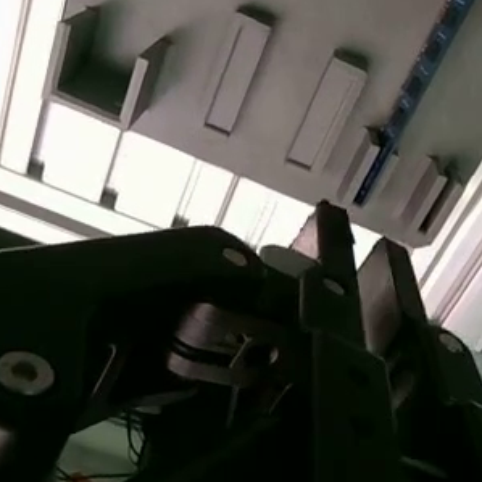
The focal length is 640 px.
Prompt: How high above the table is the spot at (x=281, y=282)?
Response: roughly 21.5cm

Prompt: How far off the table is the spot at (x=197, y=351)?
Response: roughly 22.9cm

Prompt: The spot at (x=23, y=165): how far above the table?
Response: roughly 0.0cm

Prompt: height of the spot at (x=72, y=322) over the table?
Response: roughly 24.8cm

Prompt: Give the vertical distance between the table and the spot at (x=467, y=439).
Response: roughly 24.5cm

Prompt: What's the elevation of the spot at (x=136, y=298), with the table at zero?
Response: roughly 23.6cm

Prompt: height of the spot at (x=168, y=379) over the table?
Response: roughly 23.2cm

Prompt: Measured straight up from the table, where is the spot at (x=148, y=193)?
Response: roughly 0.0cm

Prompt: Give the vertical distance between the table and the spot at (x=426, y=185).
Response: roughly 1.9cm

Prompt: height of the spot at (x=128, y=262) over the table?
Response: roughly 23.0cm

